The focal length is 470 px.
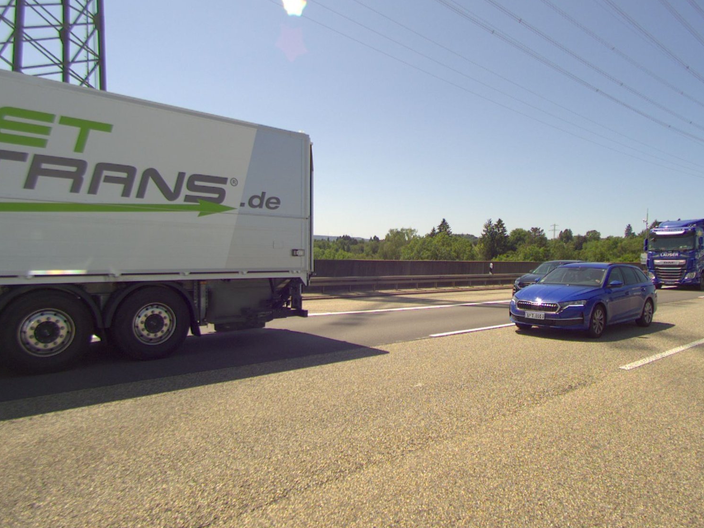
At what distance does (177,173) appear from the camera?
7153 mm

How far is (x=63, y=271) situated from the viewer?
6.26 m

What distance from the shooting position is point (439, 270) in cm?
2407

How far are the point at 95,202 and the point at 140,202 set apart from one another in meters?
0.56

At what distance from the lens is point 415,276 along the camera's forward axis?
69.7 ft

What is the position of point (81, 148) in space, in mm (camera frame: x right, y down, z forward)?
(-3553, -1461, 6353)

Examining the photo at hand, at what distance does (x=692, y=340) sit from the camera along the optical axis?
8710 millimetres

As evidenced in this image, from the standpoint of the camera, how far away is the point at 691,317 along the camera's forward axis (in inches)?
474

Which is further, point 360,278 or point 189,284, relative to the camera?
point 360,278

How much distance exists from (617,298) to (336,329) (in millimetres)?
5865

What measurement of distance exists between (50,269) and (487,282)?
23.3m

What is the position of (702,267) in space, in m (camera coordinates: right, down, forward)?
(19.14, 0.20, 24.96)

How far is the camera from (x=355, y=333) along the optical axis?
30.8ft

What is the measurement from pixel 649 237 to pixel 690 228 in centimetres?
212

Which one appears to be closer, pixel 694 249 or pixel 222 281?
pixel 222 281

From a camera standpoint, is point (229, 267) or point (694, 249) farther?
point (694, 249)

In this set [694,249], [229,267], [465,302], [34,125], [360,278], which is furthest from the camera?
[694,249]

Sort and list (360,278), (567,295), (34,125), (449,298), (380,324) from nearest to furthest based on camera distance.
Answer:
(34,125), (567,295), (380,324), (449,298), (360,278)

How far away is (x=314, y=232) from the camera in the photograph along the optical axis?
871 cm

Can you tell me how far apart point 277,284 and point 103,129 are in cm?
376

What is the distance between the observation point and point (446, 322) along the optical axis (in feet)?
36.7

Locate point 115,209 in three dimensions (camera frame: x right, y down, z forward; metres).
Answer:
(-3.24, -0.72, 6.62)

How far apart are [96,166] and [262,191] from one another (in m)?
2.47
